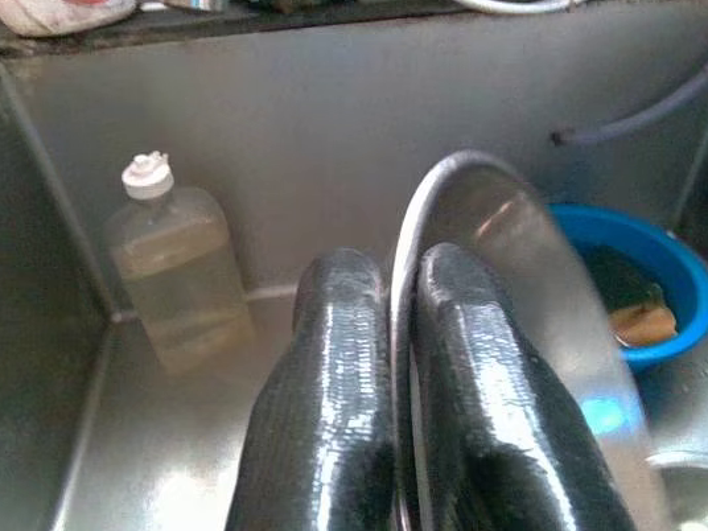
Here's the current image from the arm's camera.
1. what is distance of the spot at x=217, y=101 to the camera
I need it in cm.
Approximately 33.2 centimeters.
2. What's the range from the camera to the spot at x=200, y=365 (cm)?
About 39.3 centimeters.
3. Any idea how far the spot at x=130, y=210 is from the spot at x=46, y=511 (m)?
About 0.179 meters, straight-line.
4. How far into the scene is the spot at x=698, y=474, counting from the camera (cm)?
The depth is 29.2 centimeters.
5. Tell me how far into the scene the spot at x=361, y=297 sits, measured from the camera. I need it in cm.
The camera is 7.6 centimeters from the spot at x=361, y=297.
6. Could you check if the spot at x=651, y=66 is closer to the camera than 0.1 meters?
No
